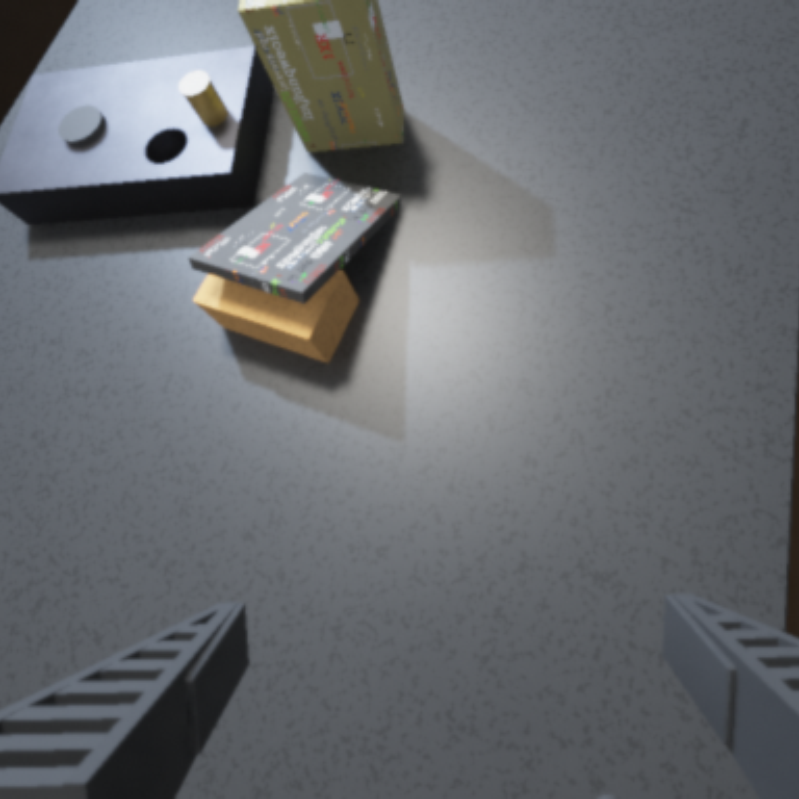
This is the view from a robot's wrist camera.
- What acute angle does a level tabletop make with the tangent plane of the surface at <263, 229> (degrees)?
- ~24 degrees
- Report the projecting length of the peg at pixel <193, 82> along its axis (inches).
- ~1.1 inches
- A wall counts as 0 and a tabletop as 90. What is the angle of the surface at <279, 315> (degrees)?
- ~89 degrees
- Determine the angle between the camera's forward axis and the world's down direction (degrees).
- ~23 degrees
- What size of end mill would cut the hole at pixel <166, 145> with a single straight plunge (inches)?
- ~1.4 inches
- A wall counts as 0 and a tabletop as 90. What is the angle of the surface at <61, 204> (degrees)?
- ~0 degrees
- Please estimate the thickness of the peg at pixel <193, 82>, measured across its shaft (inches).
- ~0.9 inches
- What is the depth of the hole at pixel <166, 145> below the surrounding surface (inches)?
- ~0.8 inches
